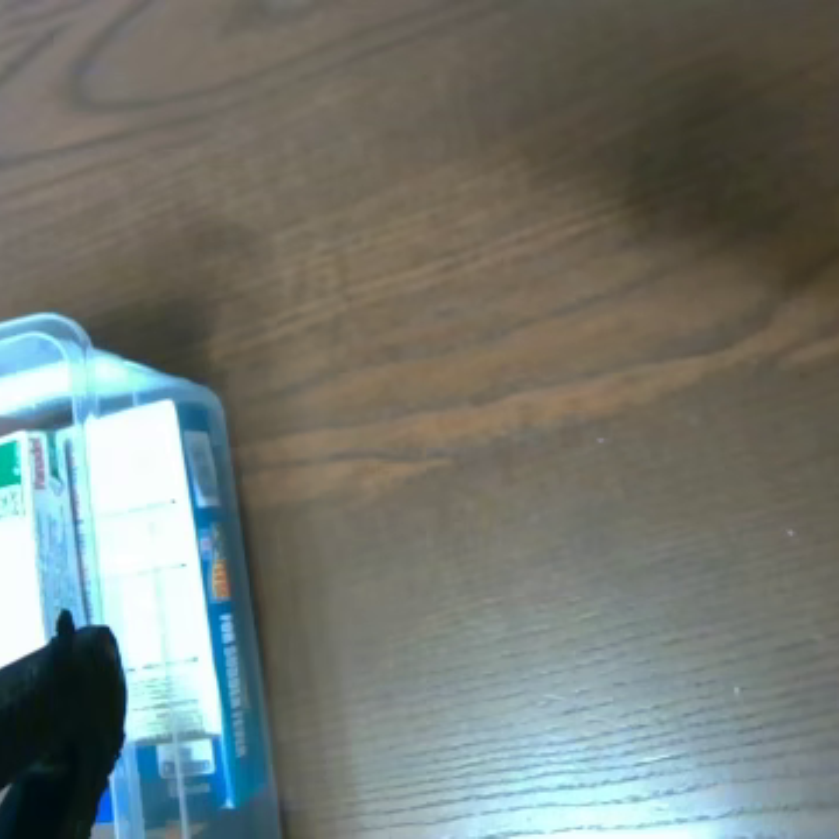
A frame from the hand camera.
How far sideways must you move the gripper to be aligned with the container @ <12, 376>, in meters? left 0.193
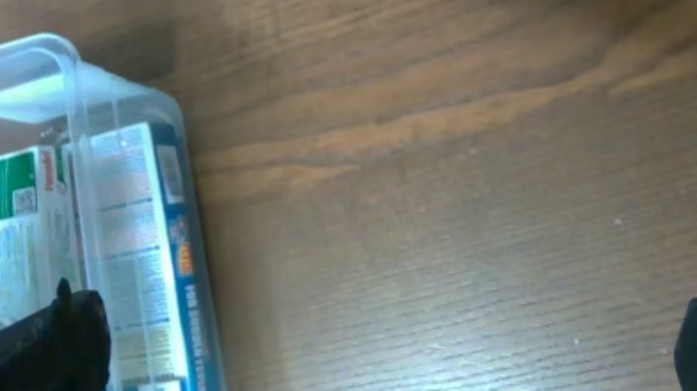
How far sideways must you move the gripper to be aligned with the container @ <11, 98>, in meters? left 0.194
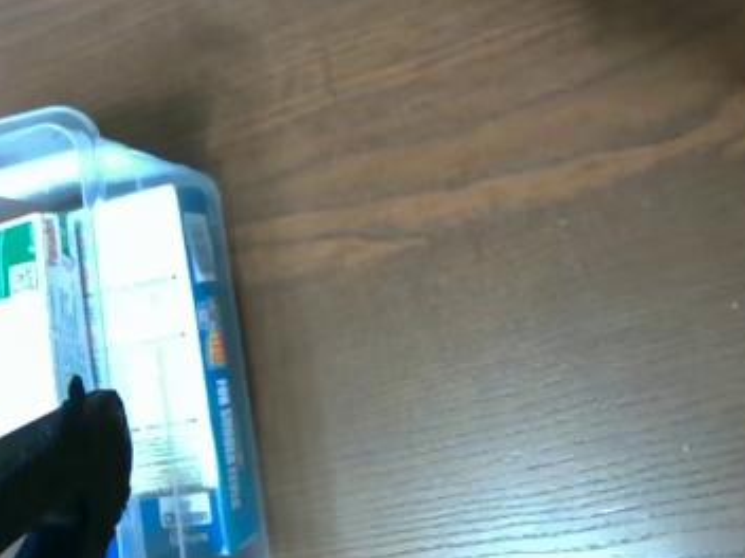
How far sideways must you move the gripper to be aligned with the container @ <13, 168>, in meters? left 0.200
